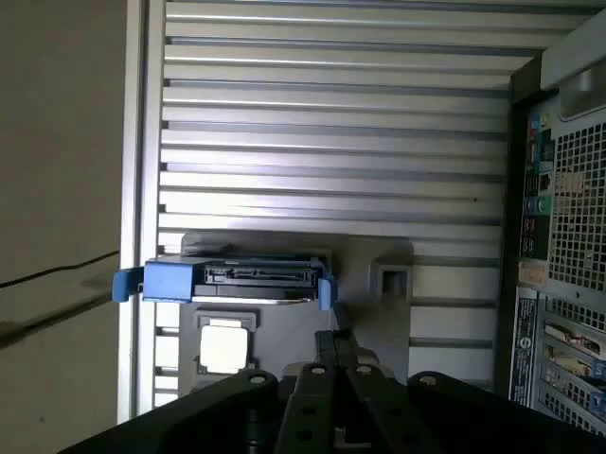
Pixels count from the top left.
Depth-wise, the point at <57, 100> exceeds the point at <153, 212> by 80.6 cm.
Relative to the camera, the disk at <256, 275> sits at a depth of 20.2 cm.
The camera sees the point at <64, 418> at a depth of 118.4 cm.
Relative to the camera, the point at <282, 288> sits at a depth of 20.0 cm.
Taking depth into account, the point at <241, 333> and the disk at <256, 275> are 15.2 cm apart.
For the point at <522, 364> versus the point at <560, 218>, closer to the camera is the point at <560, 218>.
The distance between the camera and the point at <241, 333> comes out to 33.4 cm.
